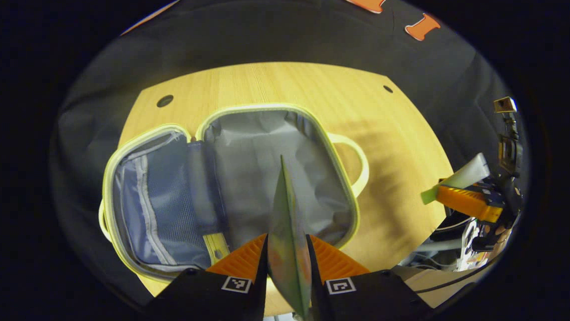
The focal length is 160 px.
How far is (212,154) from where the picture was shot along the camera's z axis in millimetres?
268

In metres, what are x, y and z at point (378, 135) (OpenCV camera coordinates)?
(0.278, -0.090, 0.413)

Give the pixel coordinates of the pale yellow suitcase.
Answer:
(279, 152)

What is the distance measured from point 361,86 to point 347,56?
0.500ft

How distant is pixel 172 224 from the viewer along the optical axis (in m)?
0.20

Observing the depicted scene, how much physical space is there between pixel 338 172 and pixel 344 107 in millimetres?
275

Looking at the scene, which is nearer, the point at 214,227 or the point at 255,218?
the point at 214,227

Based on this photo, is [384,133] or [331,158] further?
[384,133]

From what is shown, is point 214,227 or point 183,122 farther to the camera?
point 183,122

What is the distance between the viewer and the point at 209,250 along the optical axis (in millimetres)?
165

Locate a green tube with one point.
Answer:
(285,222)

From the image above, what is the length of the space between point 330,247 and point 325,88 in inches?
19.48

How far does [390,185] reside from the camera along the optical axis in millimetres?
343

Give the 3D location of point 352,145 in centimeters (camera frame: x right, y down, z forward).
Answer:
(17.0, -4.5, 37.6)

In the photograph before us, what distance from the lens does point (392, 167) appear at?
1.215 feet

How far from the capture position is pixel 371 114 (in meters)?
0.45

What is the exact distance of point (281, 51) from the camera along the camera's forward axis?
0.41 meters

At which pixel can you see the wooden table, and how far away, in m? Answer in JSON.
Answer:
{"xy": [404, 137], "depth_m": 0.442}

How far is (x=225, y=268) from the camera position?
74 mm

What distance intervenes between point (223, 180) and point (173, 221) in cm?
12.4
